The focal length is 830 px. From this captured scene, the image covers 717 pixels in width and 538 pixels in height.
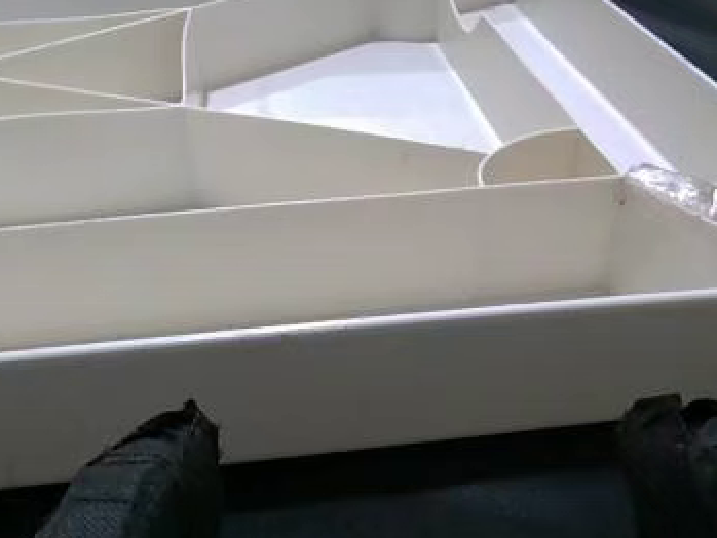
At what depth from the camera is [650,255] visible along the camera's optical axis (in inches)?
7.80

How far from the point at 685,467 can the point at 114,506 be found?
57 mm

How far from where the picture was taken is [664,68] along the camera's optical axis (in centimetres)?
27.4

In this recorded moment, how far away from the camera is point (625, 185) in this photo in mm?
200

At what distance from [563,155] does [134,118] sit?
11.9 centimetres

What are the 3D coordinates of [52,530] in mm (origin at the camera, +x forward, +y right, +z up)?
(72, -27, -23)

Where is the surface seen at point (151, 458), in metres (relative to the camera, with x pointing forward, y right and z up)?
(0.083, -0.021, -0.020)

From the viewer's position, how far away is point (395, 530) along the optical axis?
153 mm

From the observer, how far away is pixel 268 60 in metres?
0.344

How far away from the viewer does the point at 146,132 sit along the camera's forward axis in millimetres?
236

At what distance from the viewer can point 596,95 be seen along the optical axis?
12.52 inches

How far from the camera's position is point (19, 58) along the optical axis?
0.935 feet

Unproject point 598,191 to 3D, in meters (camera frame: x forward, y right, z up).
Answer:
(0.200, 0.058, 0.018)

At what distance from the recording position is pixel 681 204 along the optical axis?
191 mm
